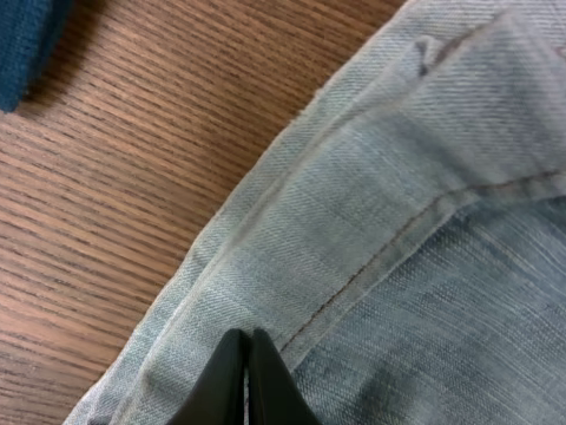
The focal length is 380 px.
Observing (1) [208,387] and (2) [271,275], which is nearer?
(1) [208,387]

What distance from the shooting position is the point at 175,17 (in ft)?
0.281

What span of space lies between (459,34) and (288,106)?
0.152 ft

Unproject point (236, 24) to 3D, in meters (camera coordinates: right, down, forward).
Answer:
(-0.011, -0.044, 0.089)

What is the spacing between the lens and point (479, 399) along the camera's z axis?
4.97 inches

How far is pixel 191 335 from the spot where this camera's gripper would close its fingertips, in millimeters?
15

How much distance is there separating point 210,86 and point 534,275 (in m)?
0.107

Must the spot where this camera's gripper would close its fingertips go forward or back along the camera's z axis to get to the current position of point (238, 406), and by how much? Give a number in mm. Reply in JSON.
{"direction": "back", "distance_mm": 26}

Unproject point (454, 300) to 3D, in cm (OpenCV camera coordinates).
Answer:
(4.9, 2.6, 11.5)

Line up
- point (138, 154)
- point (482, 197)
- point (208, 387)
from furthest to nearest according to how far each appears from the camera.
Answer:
1. point (482, 197)
2. point (138, 154)
3. point (208, 387)

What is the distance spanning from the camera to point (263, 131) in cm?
9.5

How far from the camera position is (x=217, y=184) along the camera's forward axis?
9.5 centimetres

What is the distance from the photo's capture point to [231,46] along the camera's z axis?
90 mm

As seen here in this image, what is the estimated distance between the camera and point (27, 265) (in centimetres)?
8.9

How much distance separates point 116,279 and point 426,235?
83 mm

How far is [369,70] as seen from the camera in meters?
0.097

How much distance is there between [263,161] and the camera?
9.7 cm

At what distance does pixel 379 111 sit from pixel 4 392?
121 millimetres

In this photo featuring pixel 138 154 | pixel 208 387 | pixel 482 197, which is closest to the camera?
pixel 208 387

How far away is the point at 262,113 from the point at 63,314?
72 millimetres

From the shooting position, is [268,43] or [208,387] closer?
[208,387]

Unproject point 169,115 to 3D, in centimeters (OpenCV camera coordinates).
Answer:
(-2.7, -2.3, 8.9)

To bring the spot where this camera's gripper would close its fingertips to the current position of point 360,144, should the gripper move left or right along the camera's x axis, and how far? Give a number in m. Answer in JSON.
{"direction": "right", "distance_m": 0.028}

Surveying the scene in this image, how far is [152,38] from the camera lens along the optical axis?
85 millimetres

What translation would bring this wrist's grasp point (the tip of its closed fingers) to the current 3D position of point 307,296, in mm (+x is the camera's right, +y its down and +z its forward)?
(15, -11, 9)

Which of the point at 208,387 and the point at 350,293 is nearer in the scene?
the point at 208,387

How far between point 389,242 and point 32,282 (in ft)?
0.305
